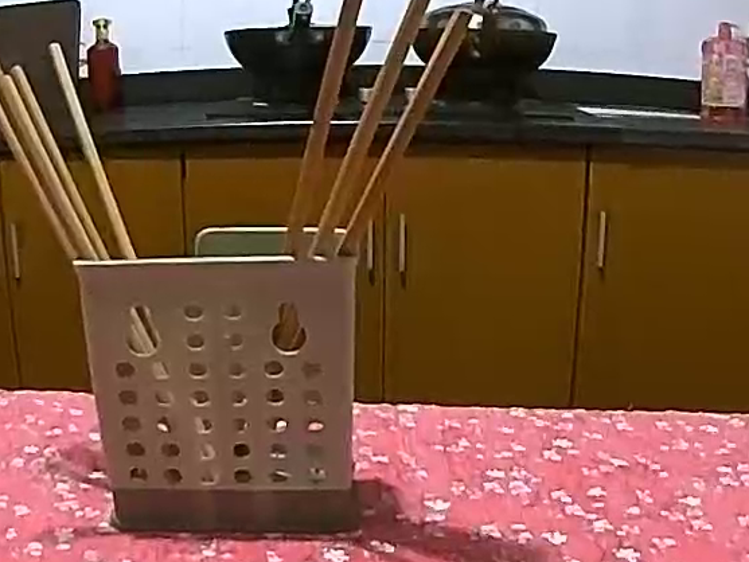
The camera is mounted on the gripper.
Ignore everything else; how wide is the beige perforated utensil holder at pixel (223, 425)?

Approx. 12.6 centimeters

